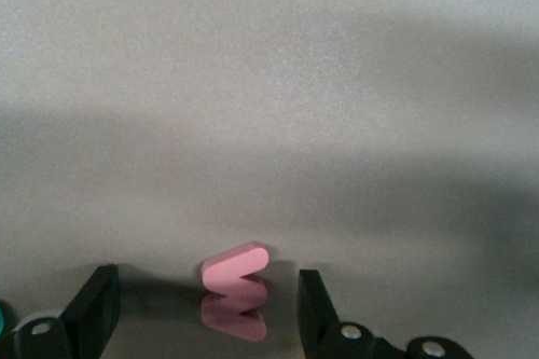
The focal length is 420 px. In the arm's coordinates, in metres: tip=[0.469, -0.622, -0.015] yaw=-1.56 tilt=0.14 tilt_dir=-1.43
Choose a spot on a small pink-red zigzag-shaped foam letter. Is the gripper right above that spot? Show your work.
Small pink-red zigzag-shaped foam letter: at (235, 267)
Where the gripper would land: (207, 298)
Offset right in the picture ~ 0.009 m
Offset up in the picture ~ 0.017 m
Picture right, in the arm's axes = (cos(yaw), sin(yaw)) = (cos(-1.56), sin(-1.56)) = (0.011, -1.000)
Picture up, in the arm's axes = (-sin(yaw), cos(yaw)) = (1.000, 0.011)
Move = offset right * picture right + offset up * picture up = 0.009 * (0.011, -1.000) + 0.017 * (1.000, 0.011) = (0.017, -0.009) m
Target = tip + move = (0.469, -0.622) + (0.017, -0.009) = (0.486, -0.631) m
Distance to move = sqrt(0.017**2 + (-0.009)**2) = 0.019 m
Lined up (within 0.02 m)? 0.019 < 0.02, so yes
